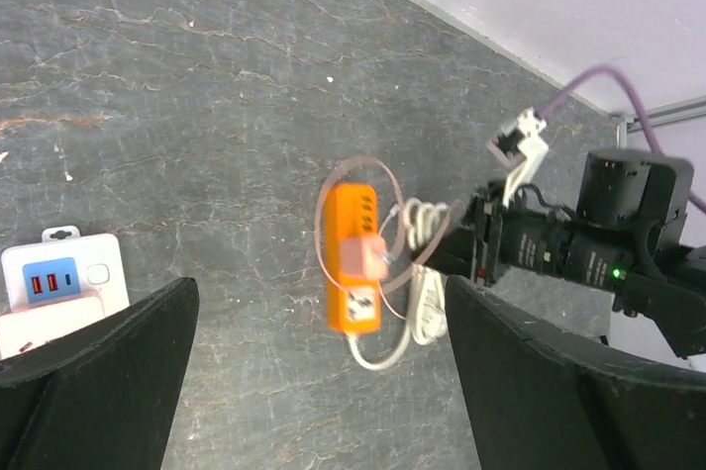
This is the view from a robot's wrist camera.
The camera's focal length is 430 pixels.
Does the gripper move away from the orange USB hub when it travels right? no
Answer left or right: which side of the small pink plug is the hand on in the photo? left
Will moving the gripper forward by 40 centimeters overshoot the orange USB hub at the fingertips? yes
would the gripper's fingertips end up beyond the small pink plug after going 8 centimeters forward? no
